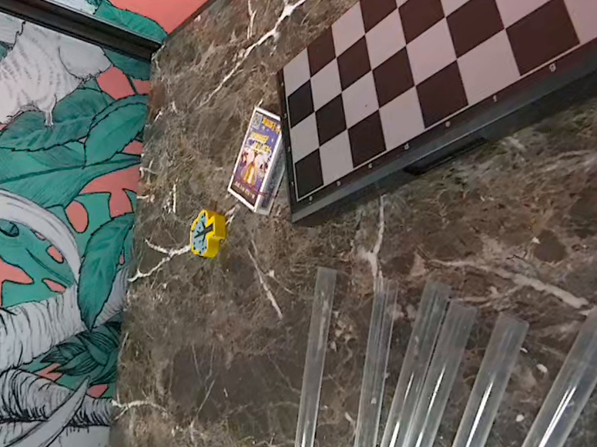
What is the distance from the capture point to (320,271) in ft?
1.45

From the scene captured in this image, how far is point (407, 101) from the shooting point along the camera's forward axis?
0.37m

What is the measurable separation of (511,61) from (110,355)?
68.6cm

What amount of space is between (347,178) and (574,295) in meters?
0.16

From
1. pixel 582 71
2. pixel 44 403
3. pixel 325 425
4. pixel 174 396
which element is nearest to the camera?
pixel 582 71

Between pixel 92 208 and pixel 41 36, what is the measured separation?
269 millimetres

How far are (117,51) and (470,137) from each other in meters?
0.67

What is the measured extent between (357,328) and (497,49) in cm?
20.7

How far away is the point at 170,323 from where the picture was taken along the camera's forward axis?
0.64 metres

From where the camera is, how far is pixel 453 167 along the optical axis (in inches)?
14.58

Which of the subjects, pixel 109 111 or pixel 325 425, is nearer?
pixel 325 425

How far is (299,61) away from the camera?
0.46 m

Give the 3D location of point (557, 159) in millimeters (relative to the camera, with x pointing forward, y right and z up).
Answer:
(321, 144, 36)

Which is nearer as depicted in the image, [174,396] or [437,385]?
[437,385]

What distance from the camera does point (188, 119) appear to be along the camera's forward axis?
68.3 centimetres

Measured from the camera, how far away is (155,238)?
70.8cm

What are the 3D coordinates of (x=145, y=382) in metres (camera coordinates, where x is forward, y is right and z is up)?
(0.665, -0.199, -0.190)

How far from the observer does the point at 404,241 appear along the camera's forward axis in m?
0.39

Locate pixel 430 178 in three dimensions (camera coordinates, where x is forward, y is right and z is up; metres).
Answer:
(0.382, 0.090, 0.031)

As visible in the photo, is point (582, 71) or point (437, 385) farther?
point (437, 385)

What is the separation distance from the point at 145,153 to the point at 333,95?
0.44 meters

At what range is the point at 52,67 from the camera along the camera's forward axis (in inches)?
29.58

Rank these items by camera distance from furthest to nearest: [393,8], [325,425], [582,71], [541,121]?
[325,425], [393,8], [541,121], [582,71]
